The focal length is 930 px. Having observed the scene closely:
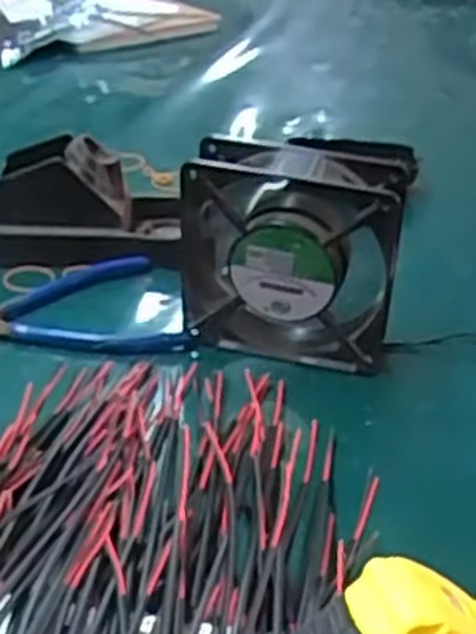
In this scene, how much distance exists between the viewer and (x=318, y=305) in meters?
0.525

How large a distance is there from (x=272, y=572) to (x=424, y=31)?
108.8 centimetres

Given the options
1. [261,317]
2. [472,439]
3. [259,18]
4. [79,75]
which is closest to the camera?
[472,439]

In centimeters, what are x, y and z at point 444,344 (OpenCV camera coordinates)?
(12.9, 1.7, 57.4)

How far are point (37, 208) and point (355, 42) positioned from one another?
0.695m

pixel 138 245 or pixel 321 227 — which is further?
pixel 138 245

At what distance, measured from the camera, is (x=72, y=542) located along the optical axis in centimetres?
38.5

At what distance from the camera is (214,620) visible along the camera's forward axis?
0.361m

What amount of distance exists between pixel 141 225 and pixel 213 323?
0.172 meters

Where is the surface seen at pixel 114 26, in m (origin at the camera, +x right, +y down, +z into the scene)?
(-0.146, -0.345, 1.133)

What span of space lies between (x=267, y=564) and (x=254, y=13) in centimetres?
109.3

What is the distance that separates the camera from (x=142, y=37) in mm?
1163

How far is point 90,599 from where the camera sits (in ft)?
1.192

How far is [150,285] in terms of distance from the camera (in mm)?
633

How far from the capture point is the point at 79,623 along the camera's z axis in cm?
35.4

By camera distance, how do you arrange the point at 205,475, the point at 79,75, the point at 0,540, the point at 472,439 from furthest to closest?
the point at 79,75
the point at 472,439
the point at 205,475
the point at 0,540

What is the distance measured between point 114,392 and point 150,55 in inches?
28.52

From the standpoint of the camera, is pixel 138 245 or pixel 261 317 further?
pixel 138 245

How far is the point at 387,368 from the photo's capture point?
552mm

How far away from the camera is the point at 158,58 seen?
1.146m

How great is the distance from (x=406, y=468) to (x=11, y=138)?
586 millimetres

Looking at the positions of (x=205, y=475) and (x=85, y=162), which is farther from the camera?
(x=85, y=162)

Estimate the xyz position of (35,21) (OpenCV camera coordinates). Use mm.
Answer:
(-227, -333, 1082)
